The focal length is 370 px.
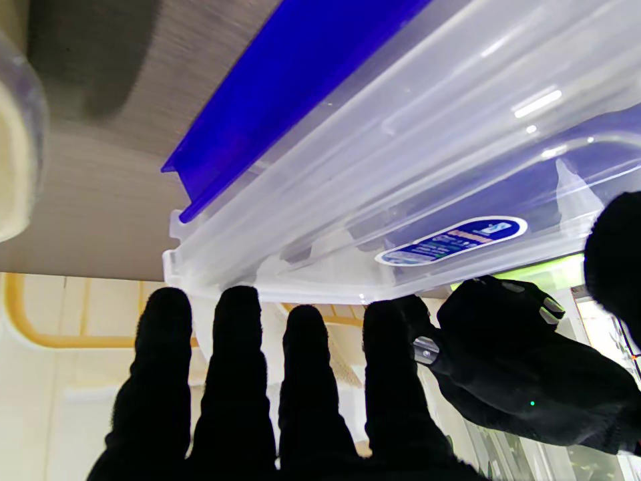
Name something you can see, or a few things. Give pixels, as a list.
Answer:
- blue oval label [451, 241]

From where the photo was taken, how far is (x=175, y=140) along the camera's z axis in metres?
0.166

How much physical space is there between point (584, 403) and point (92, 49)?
10.79 inches

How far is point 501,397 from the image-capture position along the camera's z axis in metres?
0.205

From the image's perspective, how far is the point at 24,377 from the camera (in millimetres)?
288

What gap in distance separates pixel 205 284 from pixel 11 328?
29.2 cm

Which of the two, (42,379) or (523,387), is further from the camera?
(42,379)

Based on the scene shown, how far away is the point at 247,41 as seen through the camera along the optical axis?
0.410 ft

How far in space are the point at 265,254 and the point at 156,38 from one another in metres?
0.083

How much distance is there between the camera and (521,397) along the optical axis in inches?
8.00

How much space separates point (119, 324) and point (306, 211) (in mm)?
330

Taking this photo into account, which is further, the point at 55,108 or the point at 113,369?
the point at 113,369

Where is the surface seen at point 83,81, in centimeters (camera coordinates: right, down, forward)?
(-8.8, -5.9, 12.6)

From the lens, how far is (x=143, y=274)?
339mm

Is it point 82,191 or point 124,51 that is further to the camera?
point 82,191

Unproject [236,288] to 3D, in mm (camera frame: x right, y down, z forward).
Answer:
(-26, 15, 111)

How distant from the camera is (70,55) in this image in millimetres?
116

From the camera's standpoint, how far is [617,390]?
0.666 feet
